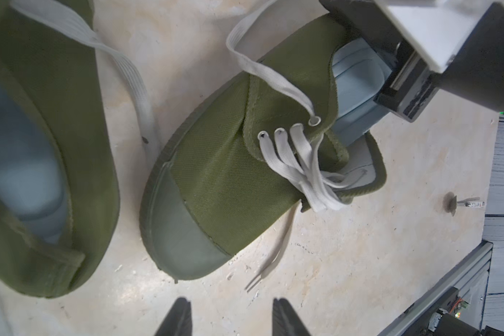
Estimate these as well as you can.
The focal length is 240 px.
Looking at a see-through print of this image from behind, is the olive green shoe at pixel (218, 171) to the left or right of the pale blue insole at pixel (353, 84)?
Right
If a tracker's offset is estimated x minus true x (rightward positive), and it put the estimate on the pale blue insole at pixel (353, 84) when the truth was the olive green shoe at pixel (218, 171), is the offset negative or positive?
Positive
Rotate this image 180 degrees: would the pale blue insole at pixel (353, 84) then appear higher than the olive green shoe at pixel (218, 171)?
No
